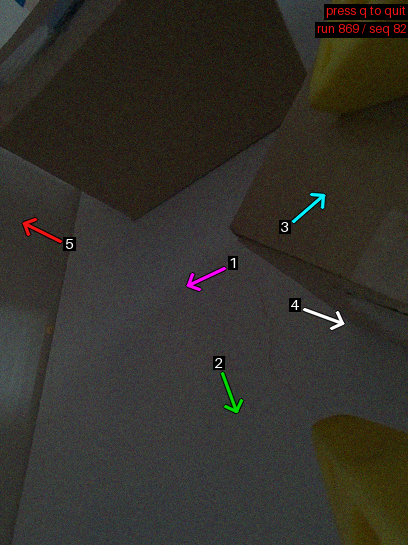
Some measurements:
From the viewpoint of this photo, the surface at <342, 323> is 8.6 inches away.
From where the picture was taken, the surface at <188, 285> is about 11.7 inches away.
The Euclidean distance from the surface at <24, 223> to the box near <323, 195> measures 17.1 inches.
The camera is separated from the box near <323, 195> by 3.6 inches.
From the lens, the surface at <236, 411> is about 9.4 inches away.
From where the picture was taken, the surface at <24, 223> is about 17.0 inches away.
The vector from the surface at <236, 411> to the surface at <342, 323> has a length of 3.8 inches.
